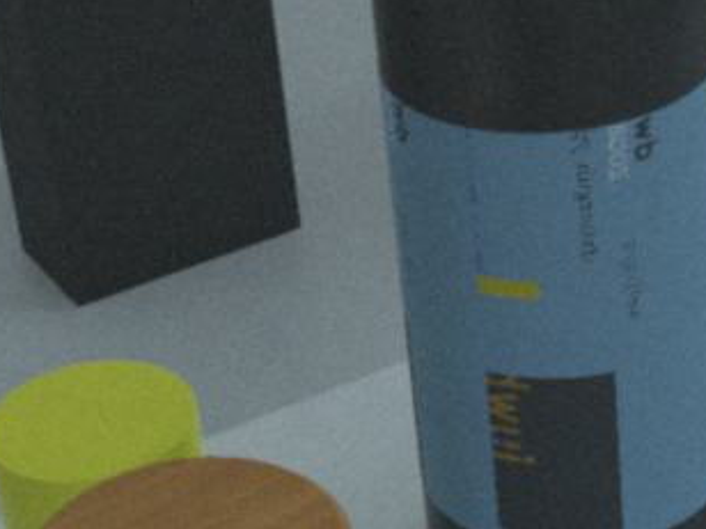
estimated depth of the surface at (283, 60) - 236.1 cm
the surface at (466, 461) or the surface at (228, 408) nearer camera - the surface at (466, 461)
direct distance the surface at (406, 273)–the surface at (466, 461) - 4.6 cm
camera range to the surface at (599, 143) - 53.7 cm
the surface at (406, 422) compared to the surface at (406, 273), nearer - the surface at (406, 273)
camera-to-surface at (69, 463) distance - 60.6 cm
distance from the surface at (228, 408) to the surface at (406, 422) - 117.7 cm
